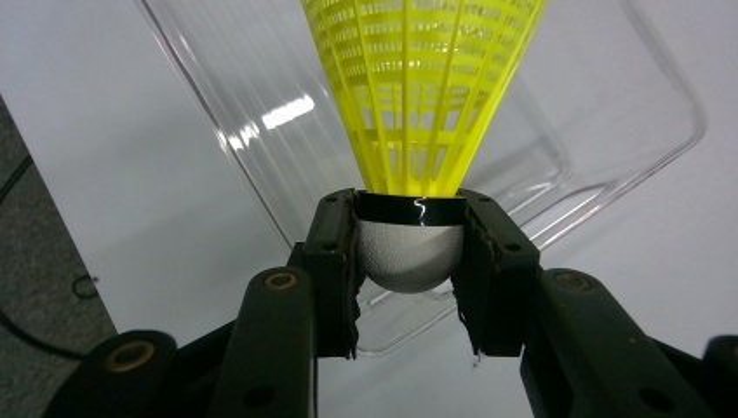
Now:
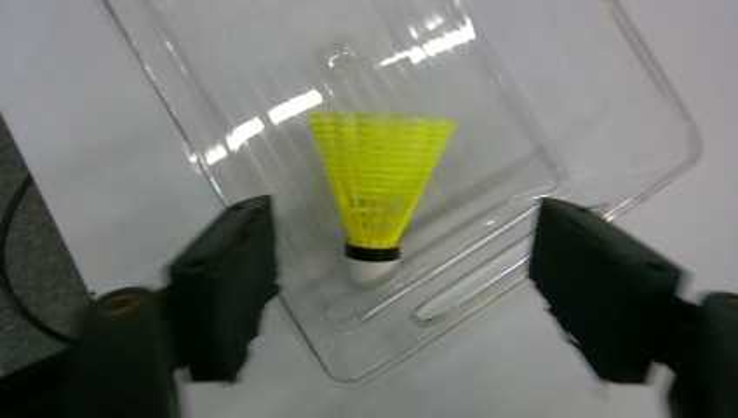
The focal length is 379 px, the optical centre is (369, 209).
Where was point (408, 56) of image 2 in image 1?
hidden
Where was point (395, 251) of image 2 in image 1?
moved
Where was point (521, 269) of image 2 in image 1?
hidden
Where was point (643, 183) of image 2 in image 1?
[641, 171]
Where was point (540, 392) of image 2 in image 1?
hidden
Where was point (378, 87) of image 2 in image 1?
hidden
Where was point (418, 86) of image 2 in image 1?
hidden
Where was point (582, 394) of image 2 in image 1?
hidden
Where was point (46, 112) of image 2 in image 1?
[48, 96]
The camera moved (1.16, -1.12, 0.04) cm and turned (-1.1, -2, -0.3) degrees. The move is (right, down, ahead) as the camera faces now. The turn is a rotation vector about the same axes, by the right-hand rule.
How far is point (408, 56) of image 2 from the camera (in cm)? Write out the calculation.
Same point in image 1: hidden, so can't triangulate
Estimated depth ≈ 20.7 cm
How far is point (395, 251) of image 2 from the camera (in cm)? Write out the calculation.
Same point in image 1: it moved, so can't triangulate
Estimated depth ≈ 17.1 cm
